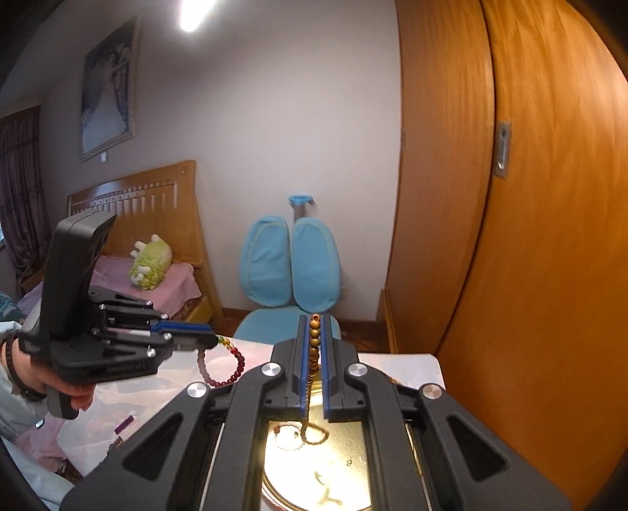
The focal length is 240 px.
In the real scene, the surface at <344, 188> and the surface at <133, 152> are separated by 142.4 cm, point to point.
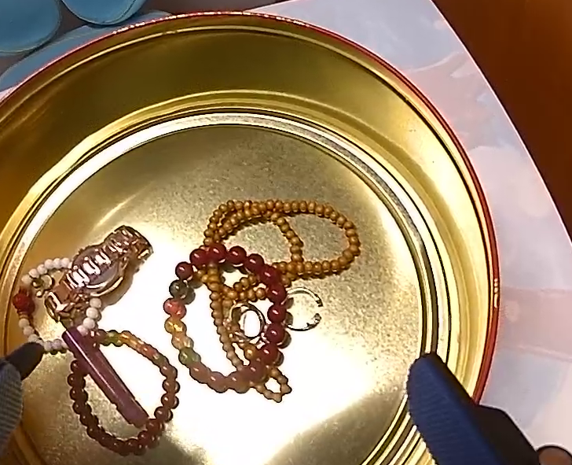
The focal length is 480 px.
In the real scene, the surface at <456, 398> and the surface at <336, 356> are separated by 13.4 cm, point to point.
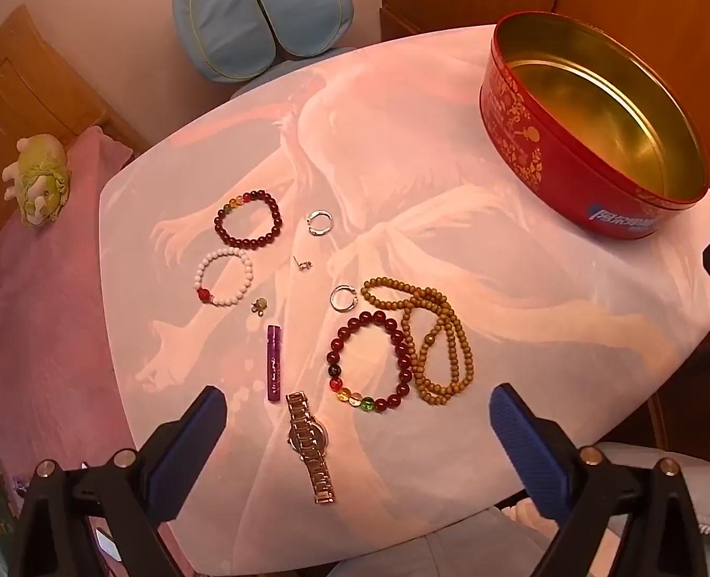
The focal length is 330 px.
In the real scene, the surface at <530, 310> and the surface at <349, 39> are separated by 134.8 cm, point to point.
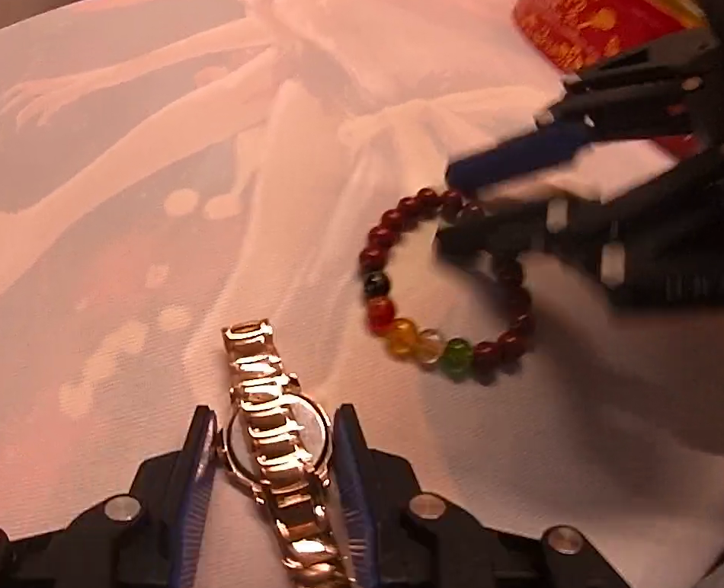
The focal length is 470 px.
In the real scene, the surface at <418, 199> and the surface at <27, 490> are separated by 16.9 cm, point to point.
